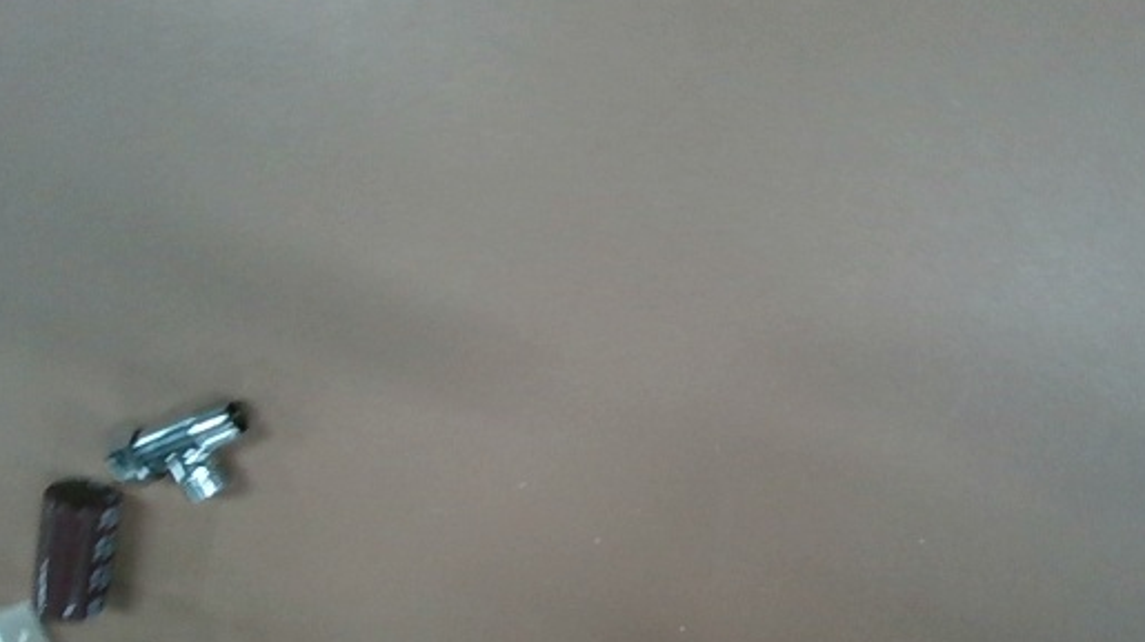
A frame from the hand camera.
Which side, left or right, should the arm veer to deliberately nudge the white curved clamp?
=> Left
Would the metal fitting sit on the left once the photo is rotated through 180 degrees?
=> No
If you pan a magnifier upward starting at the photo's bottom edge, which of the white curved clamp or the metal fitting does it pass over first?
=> The white curved clamp
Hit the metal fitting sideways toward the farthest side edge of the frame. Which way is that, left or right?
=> Right
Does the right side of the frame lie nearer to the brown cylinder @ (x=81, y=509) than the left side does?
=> No
